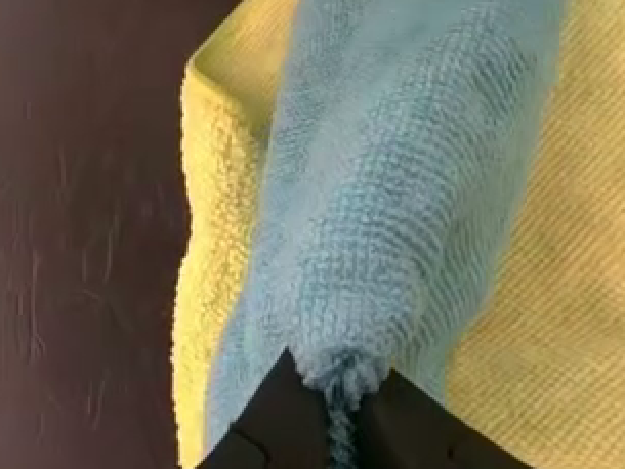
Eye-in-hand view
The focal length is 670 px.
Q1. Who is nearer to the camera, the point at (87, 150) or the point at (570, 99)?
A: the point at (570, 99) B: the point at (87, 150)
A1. A

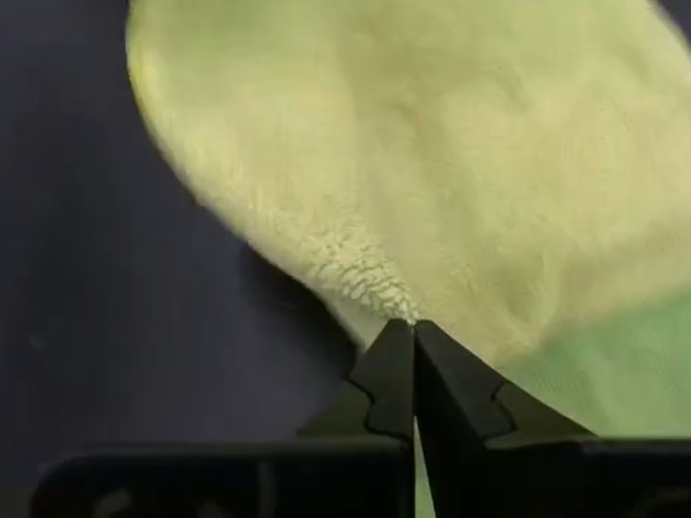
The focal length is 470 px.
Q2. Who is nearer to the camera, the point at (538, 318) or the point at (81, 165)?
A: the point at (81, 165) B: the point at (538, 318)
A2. B

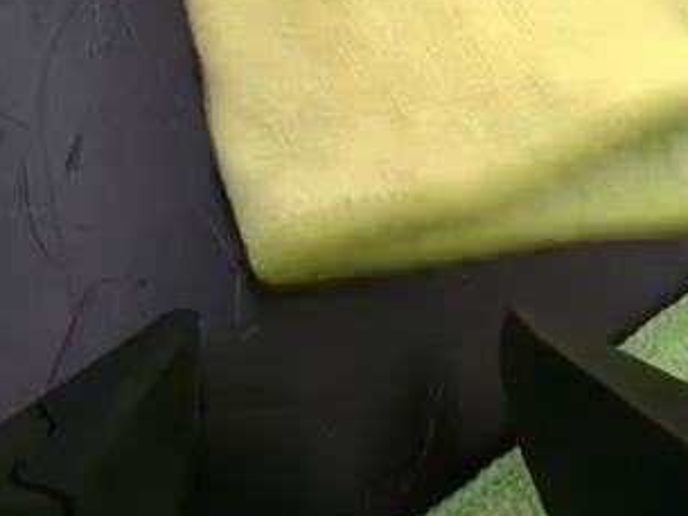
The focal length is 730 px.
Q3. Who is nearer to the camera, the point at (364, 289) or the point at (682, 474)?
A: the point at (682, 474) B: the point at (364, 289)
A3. A

